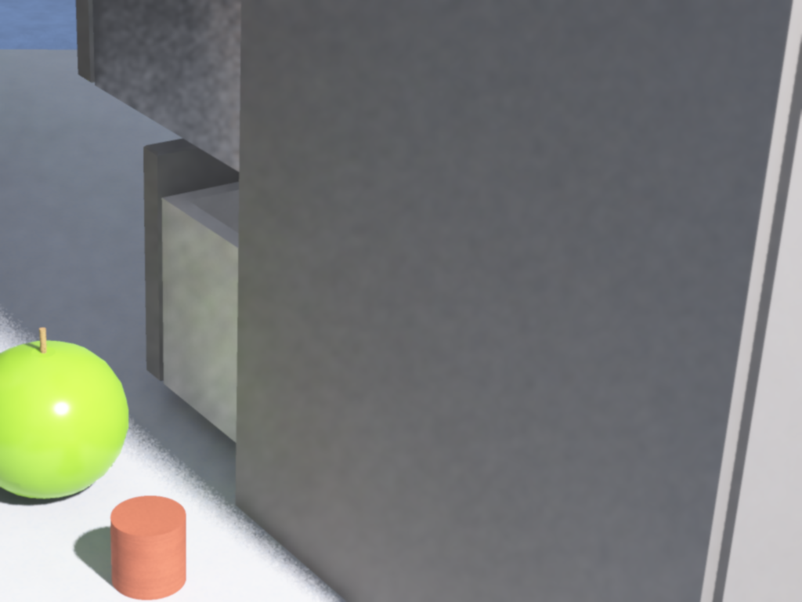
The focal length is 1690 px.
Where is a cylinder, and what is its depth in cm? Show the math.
Pixel: (148, 547)
Edges: (111, 547), (186, 547)
Size in the image = 186 − 111 = 75 px
Physical size ≈ 2.7 cm
Distance = focal length × physical size ÷ size in the image = 1690 × 2.7 ÷ 75 = 60.8 cm
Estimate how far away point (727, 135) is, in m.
0.418
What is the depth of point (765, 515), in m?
0.461
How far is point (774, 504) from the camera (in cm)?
46.2
